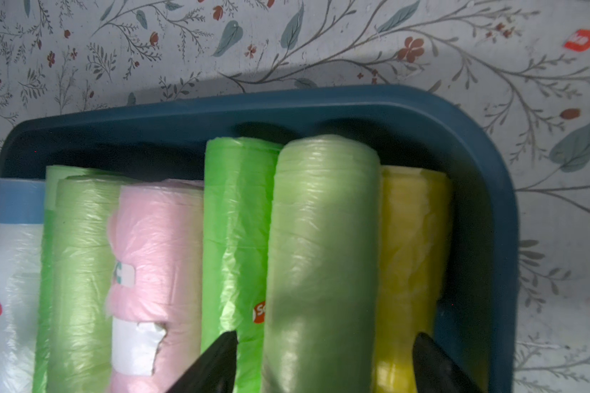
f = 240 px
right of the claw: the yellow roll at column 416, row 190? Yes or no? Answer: Yes
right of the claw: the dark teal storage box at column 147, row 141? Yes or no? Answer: No
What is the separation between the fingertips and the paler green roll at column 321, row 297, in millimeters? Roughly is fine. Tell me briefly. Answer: roughly 24 millimetres
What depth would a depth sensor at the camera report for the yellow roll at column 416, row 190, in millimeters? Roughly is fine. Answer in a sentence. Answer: It's about 111 millimetres away.
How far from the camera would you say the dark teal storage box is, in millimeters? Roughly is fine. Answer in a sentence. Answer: That's 175 millimetres.
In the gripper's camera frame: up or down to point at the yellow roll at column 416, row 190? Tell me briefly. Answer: Needs to go up.
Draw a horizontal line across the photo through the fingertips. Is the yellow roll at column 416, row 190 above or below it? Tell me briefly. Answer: The yellow roll at column 416, row 190 appears above the fingertips in the photo.
